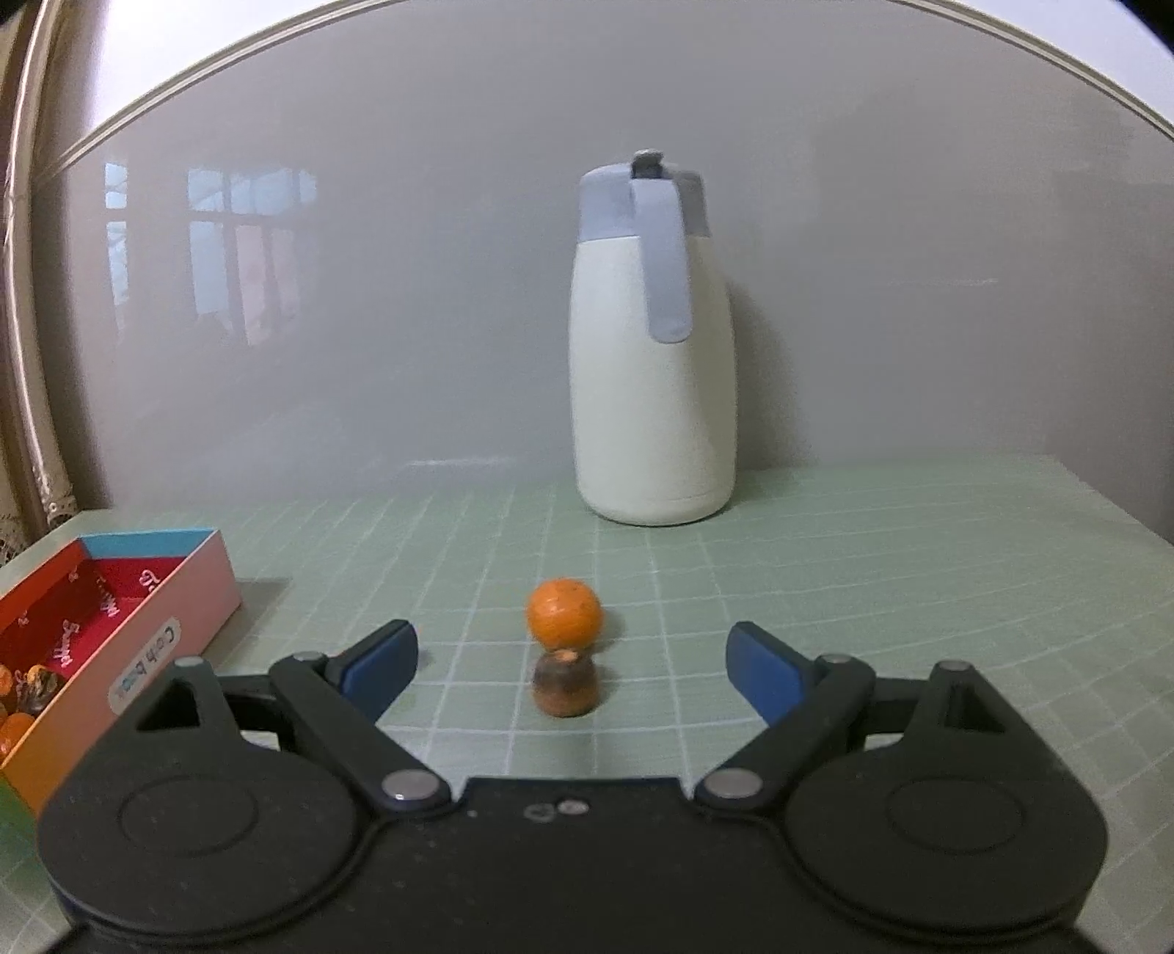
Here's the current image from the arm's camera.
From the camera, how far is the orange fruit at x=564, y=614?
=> 25.6 cm.
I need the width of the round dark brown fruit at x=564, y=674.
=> It measures about 2.8 cm.
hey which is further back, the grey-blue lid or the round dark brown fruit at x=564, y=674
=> The grey-blue lid is farther.
